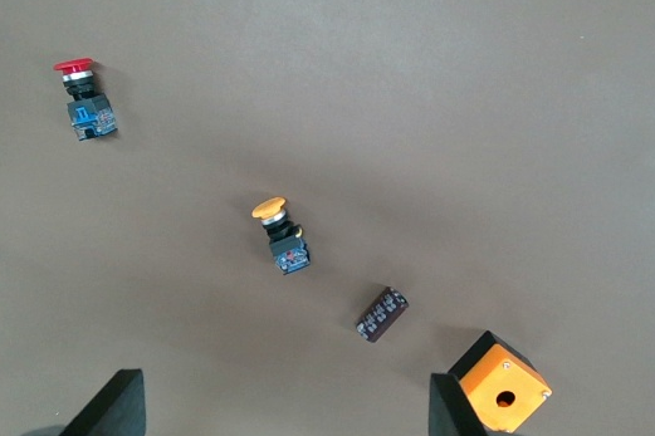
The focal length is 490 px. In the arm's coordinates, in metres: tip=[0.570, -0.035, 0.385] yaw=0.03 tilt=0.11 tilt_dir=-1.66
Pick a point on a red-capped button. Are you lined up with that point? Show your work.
Red-capped button: at (82, 64)
Where the gripper would land: (314, 183)
Gap right in the image ≈ -0.230 m
Gap up in the image ≈ 0.129 m
Image right, in the arm's axes = (cos(yaw), sin(yaw)) = (cos(0.03), sin(0.03)) = (1.000, 0.030)
Image up, in the arm's axes = (-sin(yaw), cos(yaw)) = (-0.030, 1.000)
Move = gap right * image right + gap up * image up = -0.230 * (1.000, 0.030) + 0.129 * (-0.030, 1.000) = (-0.234, 0.122) m
Goal = tip + move = (0.570, -0.035) + (-0.234, 0.122) = (0.336, 0.087) m
Length of the move = sqrt((-0.234)^2 + 0.122^2) = 0.264 m
Lined up (within 0.02 m)? 0.264 >= 0.02, so no
